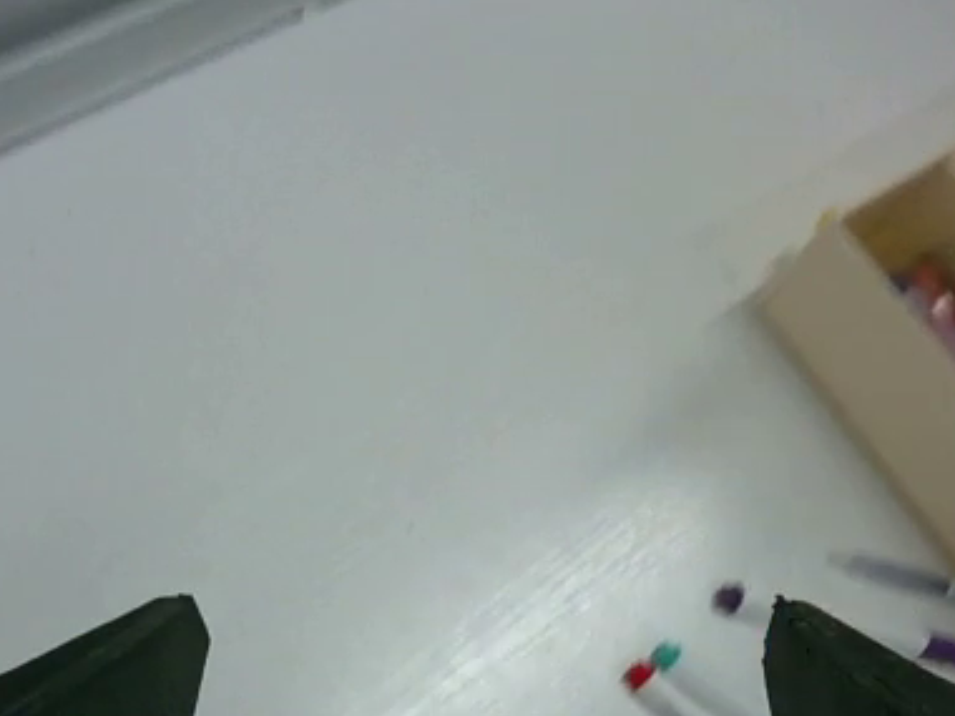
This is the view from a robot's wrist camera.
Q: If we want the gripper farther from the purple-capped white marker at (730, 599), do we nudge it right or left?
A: left
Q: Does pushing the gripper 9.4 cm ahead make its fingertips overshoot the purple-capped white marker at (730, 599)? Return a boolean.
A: false
